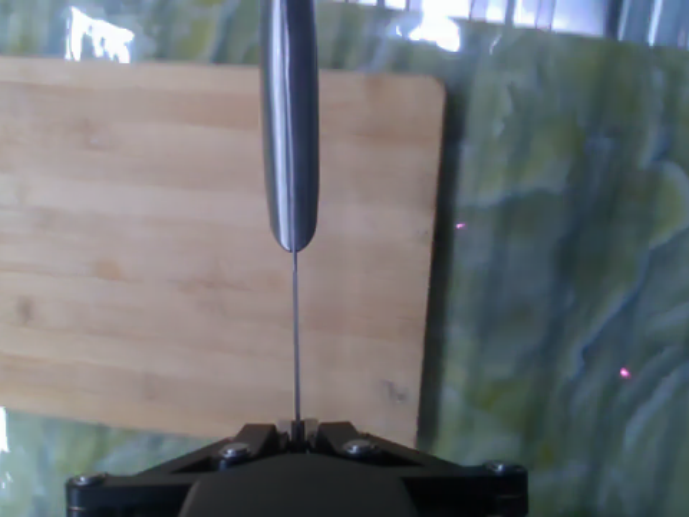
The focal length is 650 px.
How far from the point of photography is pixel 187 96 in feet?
1.348

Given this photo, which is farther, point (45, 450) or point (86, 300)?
point (45, 450)

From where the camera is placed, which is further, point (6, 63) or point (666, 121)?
point (6, 63)

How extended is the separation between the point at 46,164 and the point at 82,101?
4.9 centimetres

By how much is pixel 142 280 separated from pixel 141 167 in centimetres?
7.4

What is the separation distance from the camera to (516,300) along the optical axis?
409mm

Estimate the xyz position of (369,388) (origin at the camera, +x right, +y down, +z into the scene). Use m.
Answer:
(0.016, 0.081, 0.406)

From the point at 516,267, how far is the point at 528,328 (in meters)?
0.038

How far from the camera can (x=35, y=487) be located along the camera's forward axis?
0.454m

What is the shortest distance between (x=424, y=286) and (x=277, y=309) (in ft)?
0.305

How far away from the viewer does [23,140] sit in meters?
0.424

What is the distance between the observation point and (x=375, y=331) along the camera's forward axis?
404 millimetres

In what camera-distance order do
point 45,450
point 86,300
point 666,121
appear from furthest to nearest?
point 45,450
point 86,300
point 666,121

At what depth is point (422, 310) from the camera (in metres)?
0.399

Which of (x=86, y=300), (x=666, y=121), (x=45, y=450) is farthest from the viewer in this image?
(x=45, y=450)

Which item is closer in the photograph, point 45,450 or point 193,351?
point 193,351

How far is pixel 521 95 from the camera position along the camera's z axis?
1.325 feet

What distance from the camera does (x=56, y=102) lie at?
42.1cm

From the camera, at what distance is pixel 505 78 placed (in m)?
0.404

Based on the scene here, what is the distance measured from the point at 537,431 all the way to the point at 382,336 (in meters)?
0.112

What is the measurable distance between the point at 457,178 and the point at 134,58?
0.755ft

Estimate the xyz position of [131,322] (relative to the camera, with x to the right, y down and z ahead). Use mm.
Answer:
(-141, 42, 422)

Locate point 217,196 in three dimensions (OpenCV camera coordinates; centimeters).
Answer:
(-8.1, -4.0, 41.1)
